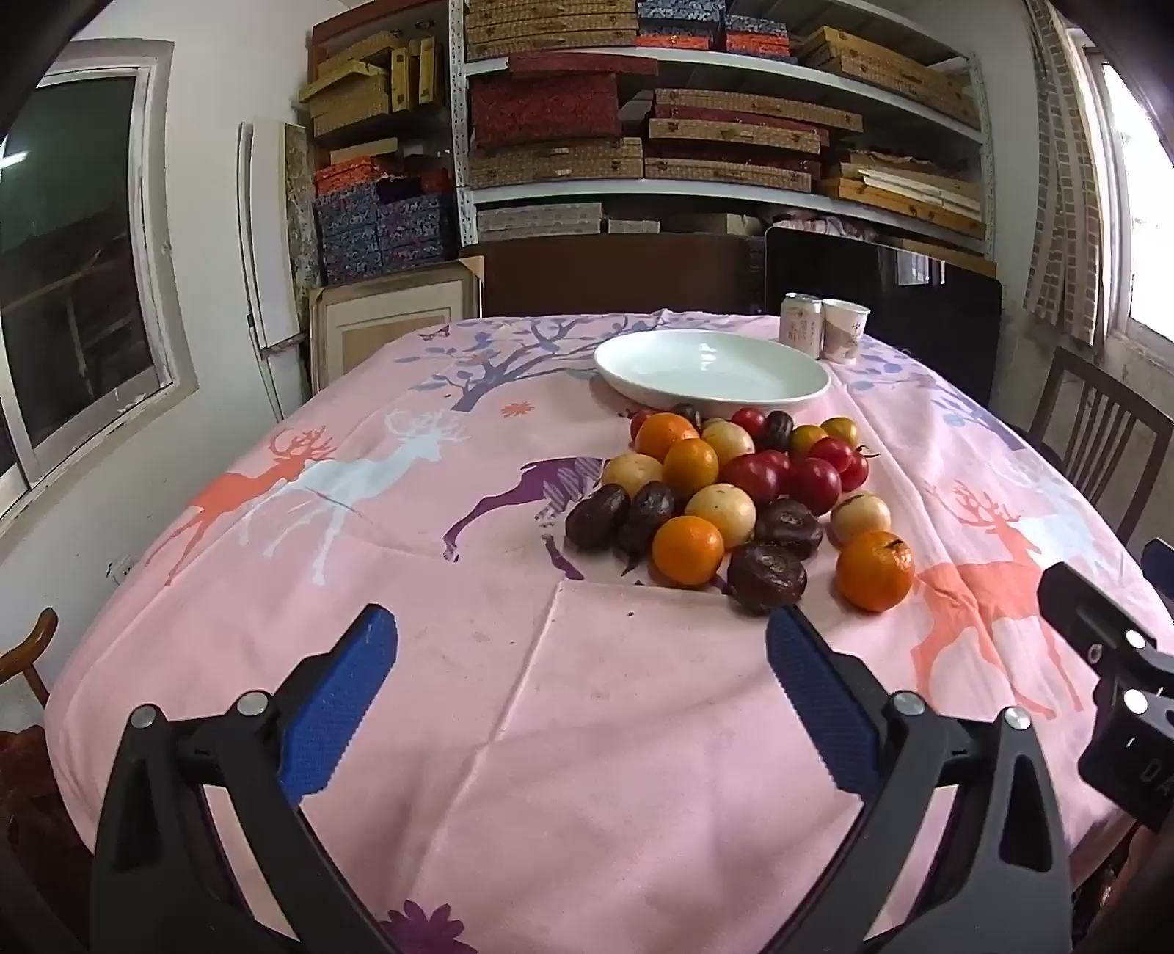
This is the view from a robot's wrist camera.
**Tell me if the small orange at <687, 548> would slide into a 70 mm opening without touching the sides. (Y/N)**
Y.

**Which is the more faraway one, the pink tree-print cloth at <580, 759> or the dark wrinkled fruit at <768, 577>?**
The dark wrinkled fruit.

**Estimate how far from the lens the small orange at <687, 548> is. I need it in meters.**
0.225 m.

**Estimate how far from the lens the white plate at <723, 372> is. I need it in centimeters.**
50.8 cm.

